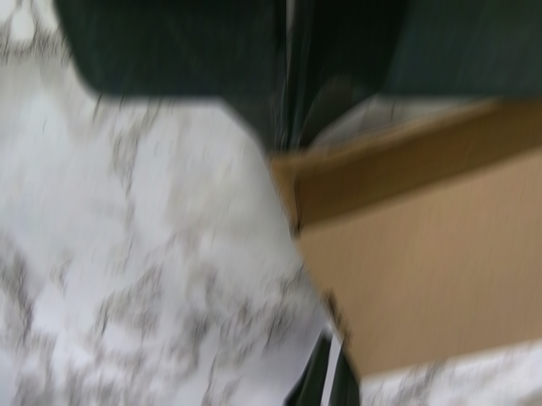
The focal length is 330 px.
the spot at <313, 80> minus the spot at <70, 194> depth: -0.12 meters.
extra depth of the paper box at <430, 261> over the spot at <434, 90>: 0.09 meters.
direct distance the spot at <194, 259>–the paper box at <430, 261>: 0.13 meters.
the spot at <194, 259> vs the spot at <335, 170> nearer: The spot at <335, 170>.
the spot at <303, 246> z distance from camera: 0.12 meters.
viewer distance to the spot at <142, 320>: 0.23 meters.
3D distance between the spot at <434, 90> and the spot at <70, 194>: 0.20 meters.
